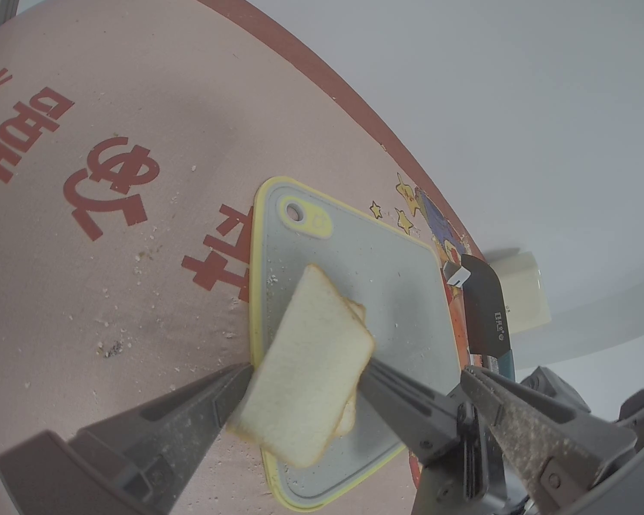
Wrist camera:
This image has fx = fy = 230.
Query: Determine whether the dark-bladed knife near (488, 315) or the cream toaster near (527, 301) is closer to the camera.
Result: the dark-bladed knife
Query: Checking: how far is the surface at (149, 299) from the cream toaster near (527, 301)? Answer in cm.
Result: about 80.6 centimeters
Query: In three-dimensional space, how far apart are the surface at (267, 403) and the dark-bladed knife near (488, 315)? Answer in cm.
Result: about 33.5 centimeters
